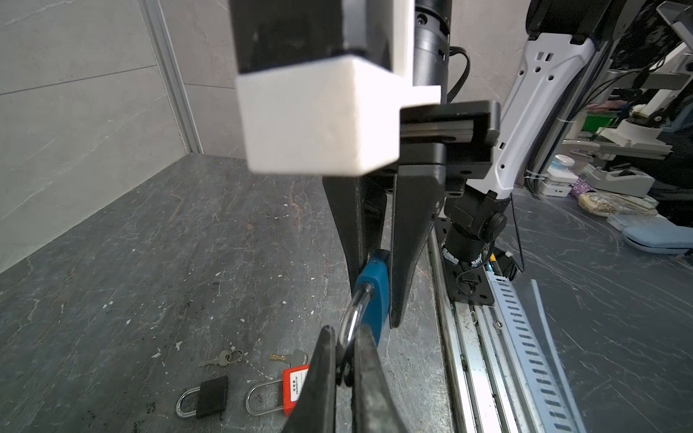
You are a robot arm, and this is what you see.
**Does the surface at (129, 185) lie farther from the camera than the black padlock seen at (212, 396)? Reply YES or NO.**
YES

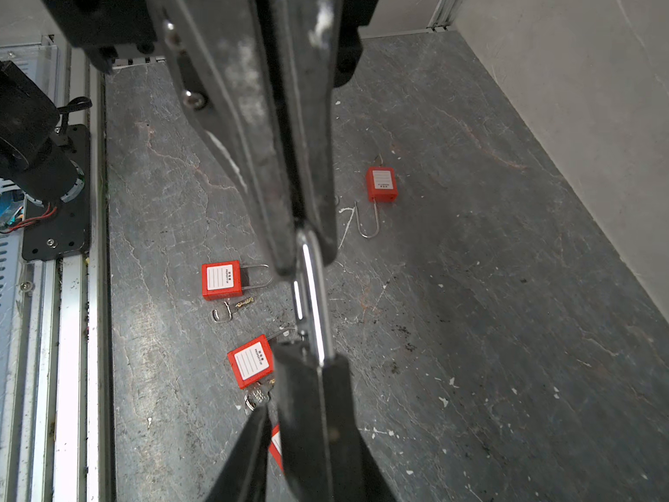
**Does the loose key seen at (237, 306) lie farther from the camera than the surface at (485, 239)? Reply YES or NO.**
NO

